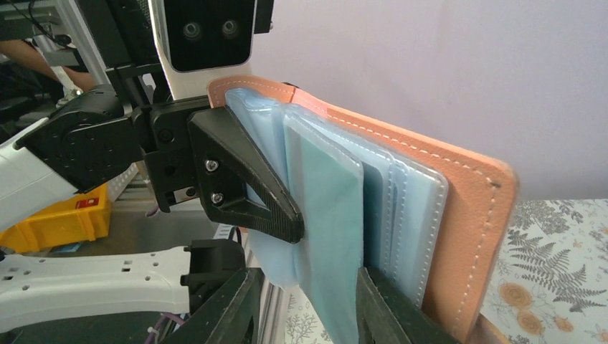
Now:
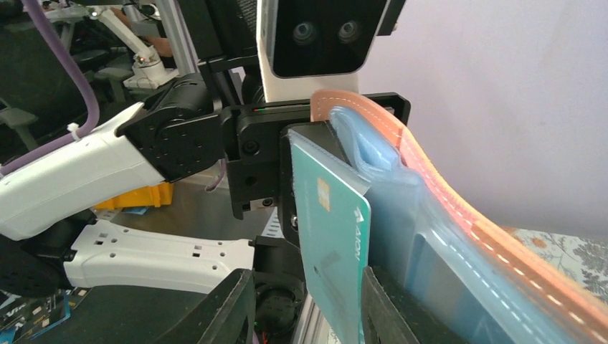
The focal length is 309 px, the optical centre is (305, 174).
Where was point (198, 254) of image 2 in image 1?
[129, 269]
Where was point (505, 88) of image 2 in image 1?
[411, 75]
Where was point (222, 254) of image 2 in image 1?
[155, 264]
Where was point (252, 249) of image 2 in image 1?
[188, 253]
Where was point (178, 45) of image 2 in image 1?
[96, 67]
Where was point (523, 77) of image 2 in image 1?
[424, 62]
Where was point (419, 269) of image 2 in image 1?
moved
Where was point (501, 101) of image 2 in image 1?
[411, 87]
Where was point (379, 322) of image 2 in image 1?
on the gripper
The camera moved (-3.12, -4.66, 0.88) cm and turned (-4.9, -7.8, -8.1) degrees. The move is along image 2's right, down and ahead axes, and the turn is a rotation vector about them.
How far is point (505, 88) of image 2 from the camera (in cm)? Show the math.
In image 1: (411, 75)
Lens distortion: small
Corrected for the turn = (411, 75) rotated by (4.9, 7.8, 8.1) degrees = (481, 58)
Disparity in y = 58 - 88 = -30 px
Pixels from centre = 58 - 174 = -116 px
Depth = (focal length · move down - pixels from centre · move ahead) / disparity = (309 · (-4.66) - (-116) · 0.88) / (-30) = (-1439.94 - (-102.08)) / (-30) = -1337.86 / (-30) = 44.6 cm
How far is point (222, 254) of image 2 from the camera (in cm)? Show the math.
In image 1: (155, 264)
Lens distortion: small
Corrected for the turn = (155, 264) rotated by (4.9, 7.8, 8.1) degrees = (198, 214)
Disparity in y = 214 - 254 = -40 px
Pixels from centre = 214 - 174 = 40 px
Depth = (focal length · move down - pixels from centre · move ahead) / disparity = (309 · (-4.66) - 40 · 0.88) / (-40) = (-1439.94 - 35.2) / (-40) = -1475.14 / (-40) = 36.9 cm
